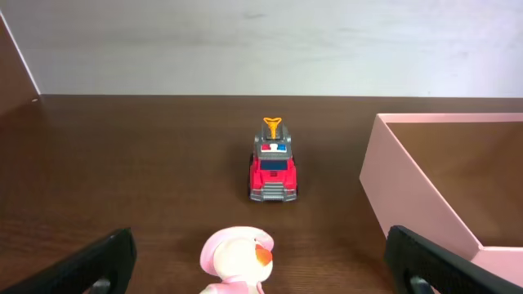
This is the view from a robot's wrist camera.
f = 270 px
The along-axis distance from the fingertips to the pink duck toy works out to 0.09 m.
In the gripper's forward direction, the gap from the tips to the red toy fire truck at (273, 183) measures 0.20 m.
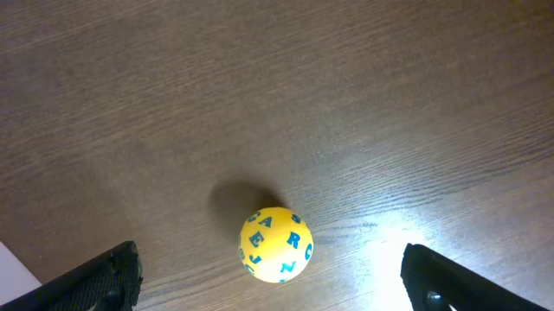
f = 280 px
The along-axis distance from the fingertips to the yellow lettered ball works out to 0.11 m.
